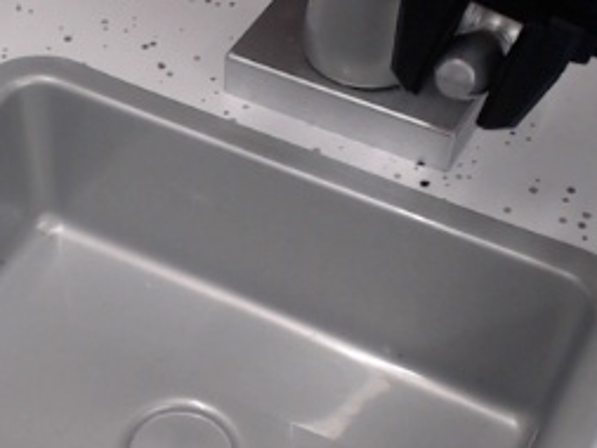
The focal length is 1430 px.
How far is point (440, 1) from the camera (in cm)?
43.2
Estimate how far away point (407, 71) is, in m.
0.457
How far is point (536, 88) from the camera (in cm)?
43.7
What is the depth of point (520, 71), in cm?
43.5
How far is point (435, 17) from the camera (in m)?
0.436
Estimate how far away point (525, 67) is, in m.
0.433
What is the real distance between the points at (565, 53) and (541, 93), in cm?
1.8
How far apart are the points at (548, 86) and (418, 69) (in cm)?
4.2
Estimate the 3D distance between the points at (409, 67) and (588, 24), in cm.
6.0
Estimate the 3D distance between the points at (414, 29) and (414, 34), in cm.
0.2
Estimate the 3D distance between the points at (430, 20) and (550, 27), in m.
0.037
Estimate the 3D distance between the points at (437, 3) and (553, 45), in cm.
3.6
